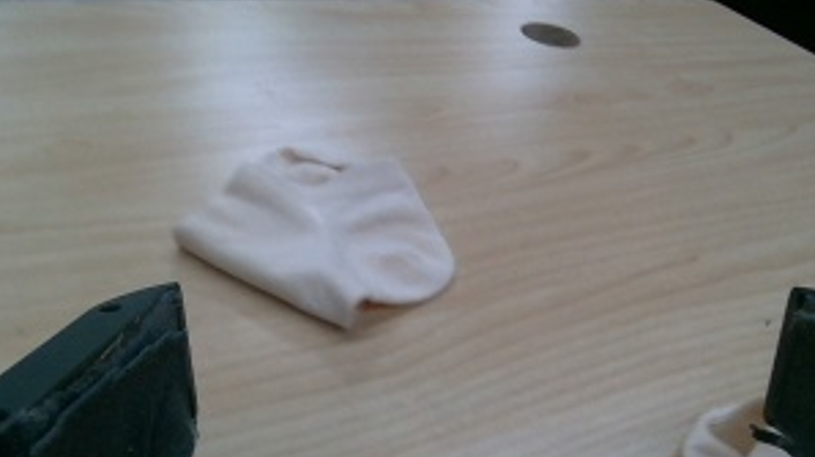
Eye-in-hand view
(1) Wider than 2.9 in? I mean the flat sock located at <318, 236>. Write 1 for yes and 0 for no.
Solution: 1
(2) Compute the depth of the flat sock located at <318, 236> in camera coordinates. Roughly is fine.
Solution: 9 in
